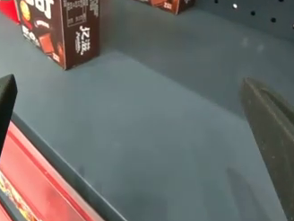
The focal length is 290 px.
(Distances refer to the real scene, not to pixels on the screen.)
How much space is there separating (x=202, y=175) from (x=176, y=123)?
48mm

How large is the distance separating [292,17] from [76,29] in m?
0.243

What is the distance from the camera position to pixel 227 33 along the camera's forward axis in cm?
36.0

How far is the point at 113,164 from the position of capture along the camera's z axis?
20.8 cm

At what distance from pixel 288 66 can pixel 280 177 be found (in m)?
0.249

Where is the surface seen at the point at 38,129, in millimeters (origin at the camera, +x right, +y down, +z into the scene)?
(-85, 14, 222)

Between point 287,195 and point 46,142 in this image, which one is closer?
point 287,195

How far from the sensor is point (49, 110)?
23.8cm

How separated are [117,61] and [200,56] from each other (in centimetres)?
8.9

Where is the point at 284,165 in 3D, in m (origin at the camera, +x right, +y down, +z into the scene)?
(0.044, 0.018, 0.102)

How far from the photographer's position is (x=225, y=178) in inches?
8.52

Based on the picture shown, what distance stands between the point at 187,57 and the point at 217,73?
3.6 centimetres

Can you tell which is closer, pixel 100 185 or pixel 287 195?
pixel 287 195

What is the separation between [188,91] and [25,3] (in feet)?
0.579

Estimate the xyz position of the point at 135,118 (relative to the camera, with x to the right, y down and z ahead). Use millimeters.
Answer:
(-10, 6, 244)

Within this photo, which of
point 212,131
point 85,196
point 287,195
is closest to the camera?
point 287,195

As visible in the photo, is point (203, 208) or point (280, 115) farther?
point (203, 208)

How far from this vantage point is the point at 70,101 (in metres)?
0.248

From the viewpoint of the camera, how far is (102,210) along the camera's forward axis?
0.183 meters

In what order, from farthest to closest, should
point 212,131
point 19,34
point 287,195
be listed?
point 19,34 → point 212,131 → point 287,195

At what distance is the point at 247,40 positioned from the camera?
351 mm

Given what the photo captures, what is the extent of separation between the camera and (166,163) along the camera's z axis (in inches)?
8.53

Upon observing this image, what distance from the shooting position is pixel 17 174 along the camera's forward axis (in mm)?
219
